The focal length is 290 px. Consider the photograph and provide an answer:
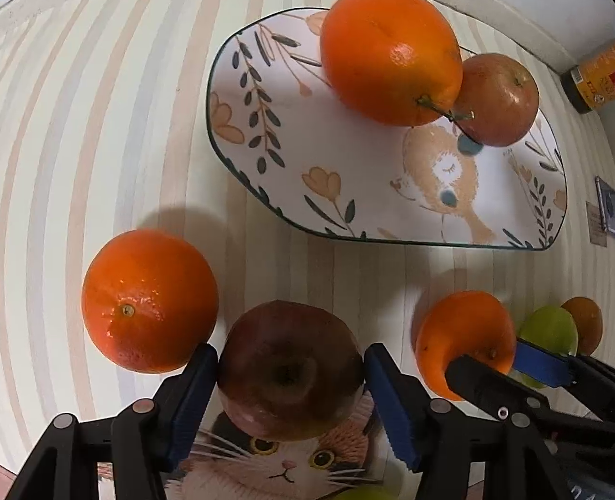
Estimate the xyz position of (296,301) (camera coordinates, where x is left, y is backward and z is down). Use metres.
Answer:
(0.006, -0.152, 0.027)

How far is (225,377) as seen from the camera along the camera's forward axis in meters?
0.098

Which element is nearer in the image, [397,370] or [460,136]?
[397,370]

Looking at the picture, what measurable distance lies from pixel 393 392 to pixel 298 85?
16.4 centimetres

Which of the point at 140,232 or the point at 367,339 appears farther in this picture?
the point at 367,339

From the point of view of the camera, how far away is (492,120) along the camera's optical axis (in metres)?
0.140

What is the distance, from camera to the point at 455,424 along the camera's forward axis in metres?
0.063

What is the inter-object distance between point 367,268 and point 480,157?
0.399 feet

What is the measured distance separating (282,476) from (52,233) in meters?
0.210

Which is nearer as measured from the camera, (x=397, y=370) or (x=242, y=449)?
(x=397, y=370)

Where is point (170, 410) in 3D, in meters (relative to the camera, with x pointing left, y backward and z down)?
(0.039, -0.067, 0.045)

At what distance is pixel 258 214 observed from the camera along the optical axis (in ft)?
0.501

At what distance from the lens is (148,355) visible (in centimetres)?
9.6

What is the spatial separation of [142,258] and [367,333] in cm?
12.2

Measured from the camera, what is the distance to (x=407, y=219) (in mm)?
150

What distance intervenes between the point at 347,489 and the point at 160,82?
297mm

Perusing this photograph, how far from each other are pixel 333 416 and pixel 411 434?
0.125ft

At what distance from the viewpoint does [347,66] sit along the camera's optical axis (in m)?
0.115

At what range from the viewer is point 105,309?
90 mm

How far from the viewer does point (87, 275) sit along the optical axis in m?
0.094

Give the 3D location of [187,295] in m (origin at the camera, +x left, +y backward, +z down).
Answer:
(0.046, -0.106, 0.017)
